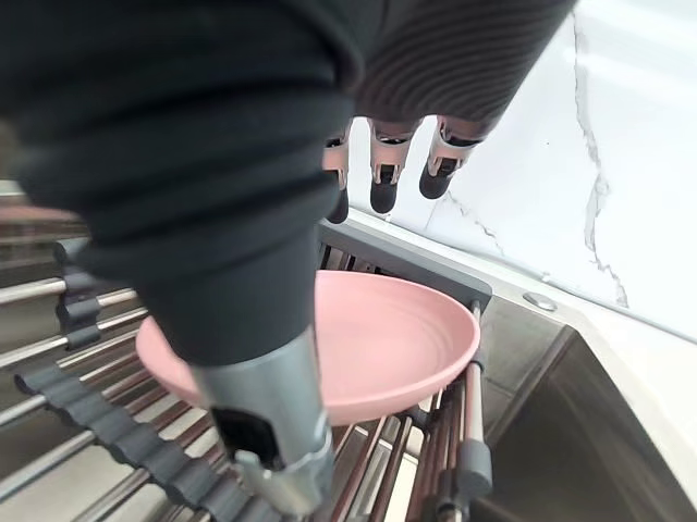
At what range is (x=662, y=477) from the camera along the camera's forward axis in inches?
5.60

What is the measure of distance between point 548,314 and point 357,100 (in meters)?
0.276

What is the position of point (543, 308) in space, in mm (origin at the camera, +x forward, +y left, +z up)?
(290, -180, -30)

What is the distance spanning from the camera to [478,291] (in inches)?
10.72

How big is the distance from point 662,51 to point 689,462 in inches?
15.51

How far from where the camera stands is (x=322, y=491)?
7.6 cm

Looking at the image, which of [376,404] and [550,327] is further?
[550,327]

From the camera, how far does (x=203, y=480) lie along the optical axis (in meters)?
0.142

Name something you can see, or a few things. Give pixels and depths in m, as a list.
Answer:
- shallow pink plastic dish (392,347): 0.234 m

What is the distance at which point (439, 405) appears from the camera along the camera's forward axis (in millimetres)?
214

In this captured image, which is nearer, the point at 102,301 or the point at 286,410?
the point at 286,410

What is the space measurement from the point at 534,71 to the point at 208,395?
1.491 ft

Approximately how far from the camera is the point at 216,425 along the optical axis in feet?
0.204

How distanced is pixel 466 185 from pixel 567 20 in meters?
0.190

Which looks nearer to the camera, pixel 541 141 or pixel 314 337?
pixel 314 337

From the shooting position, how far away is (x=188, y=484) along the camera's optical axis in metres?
0.137

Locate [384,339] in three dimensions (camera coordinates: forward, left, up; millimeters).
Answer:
(241, -33, -48)

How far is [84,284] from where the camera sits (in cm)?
17.9
